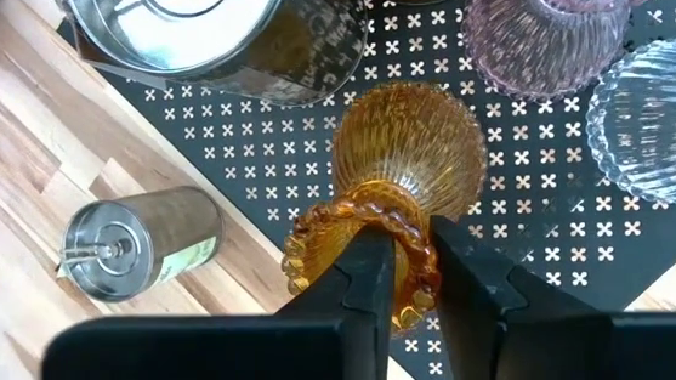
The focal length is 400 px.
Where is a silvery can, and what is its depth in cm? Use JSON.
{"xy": [141, 238], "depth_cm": 27.7}
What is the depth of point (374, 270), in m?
0.07
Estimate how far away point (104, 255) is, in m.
0.28
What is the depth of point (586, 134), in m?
0.17
